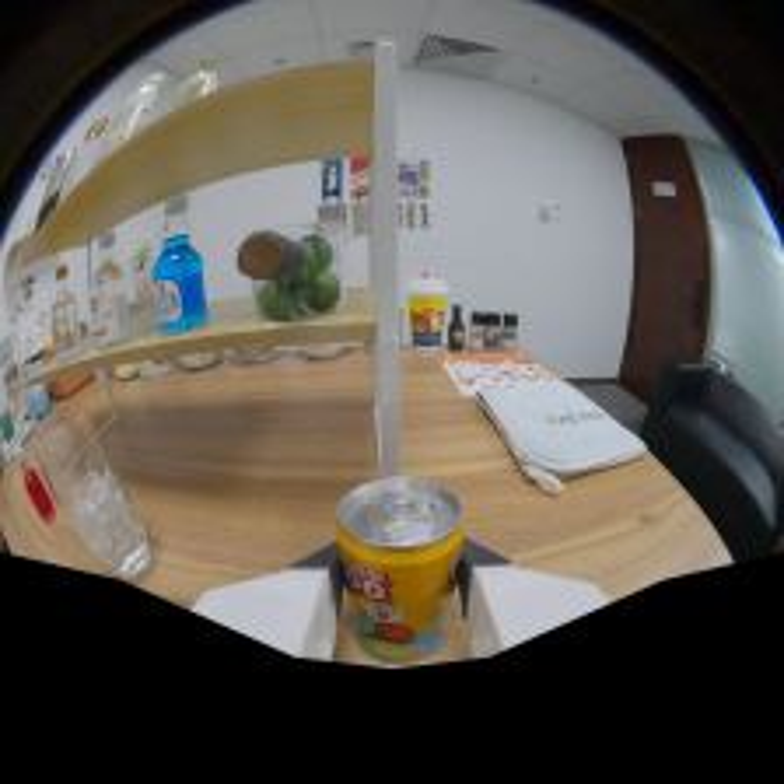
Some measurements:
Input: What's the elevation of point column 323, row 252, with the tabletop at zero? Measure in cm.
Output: ~19.8 cm
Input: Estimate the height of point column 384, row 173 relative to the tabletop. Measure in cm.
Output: ~23.9 cm
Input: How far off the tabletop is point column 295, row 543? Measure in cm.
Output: ~0.0 cm
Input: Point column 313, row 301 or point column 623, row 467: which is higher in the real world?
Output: Point column 313, row 301
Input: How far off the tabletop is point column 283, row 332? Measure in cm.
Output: ~15.7 cm
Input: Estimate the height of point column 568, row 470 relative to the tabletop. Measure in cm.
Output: ~1.5 cm
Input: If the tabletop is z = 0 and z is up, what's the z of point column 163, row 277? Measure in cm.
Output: ~20.1 cm
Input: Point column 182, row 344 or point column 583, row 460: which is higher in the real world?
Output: Point column 182, row 344
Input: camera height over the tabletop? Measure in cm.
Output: ~19.4 cm
